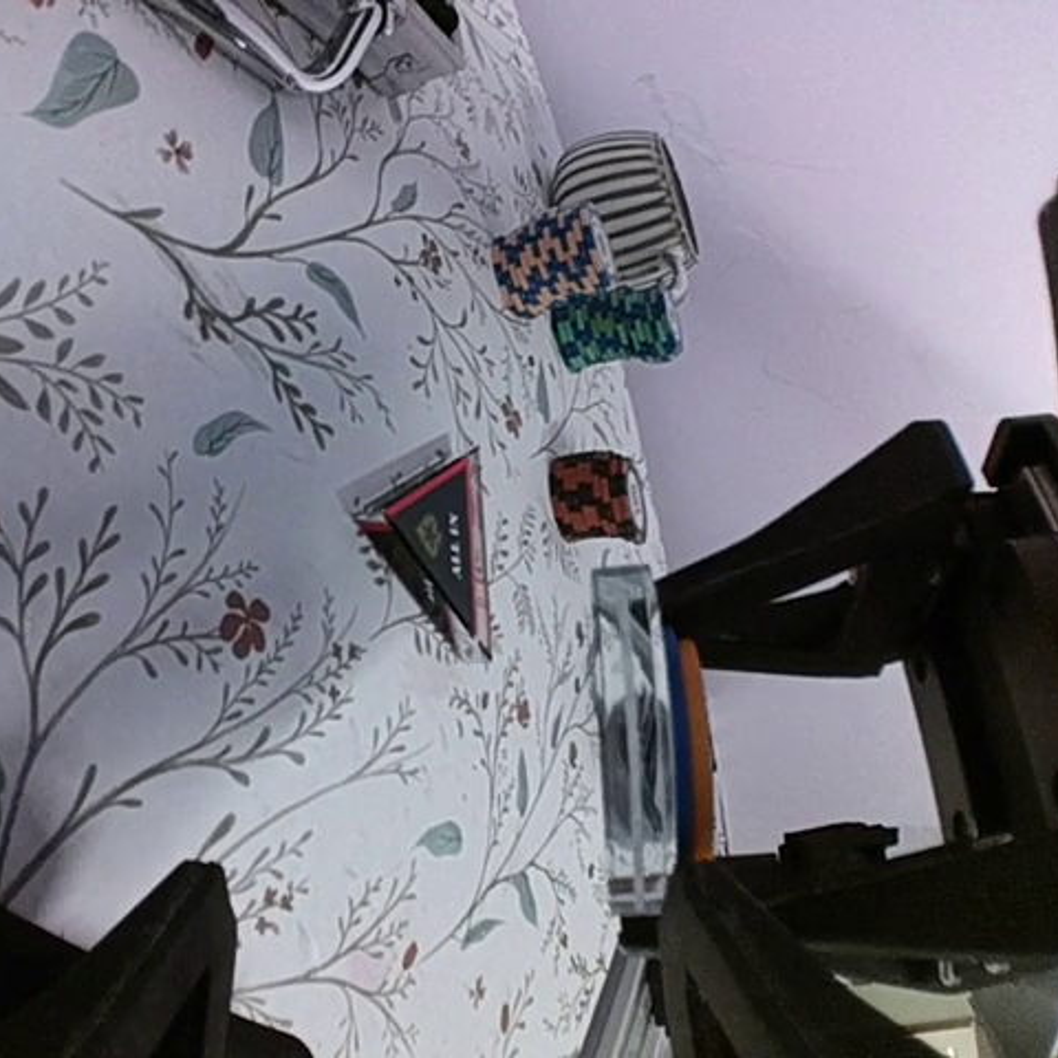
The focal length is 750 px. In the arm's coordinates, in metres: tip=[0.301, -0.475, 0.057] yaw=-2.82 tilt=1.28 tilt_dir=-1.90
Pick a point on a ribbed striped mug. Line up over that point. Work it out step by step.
Ribbed striped mug: at (620, 175)
Where the gripper would land: (180, 873)
Offset right in the image ~ 0.199 m
Offset up in the image ~ 0.349 m
Image right, in the arm's axes = (cos(yaw), sin(yaw)) = (cos(-2.82), sin(-2.82)) = (-0.949, -0.316)
Image up, in the arm's axes = (-sin(yaw), cos(yaw)) = (0.316, -0.949)
Move = offset right * image right + offset up * image up = 0.199 * (-0.949, -0.316) + 0.349 * (0.316, -0.949) = (-0.079, -0.394) m
Target = tip + move = (0.301, -0.475) + (-0.079, -0.394) = (0.222, -0.869) m
Distance to move = sqrt((-0.079)**2 + (-0.394)**2) = 0.402 m
Already lined up (within 0.02 m)? 0.402 >= 0.02, so no
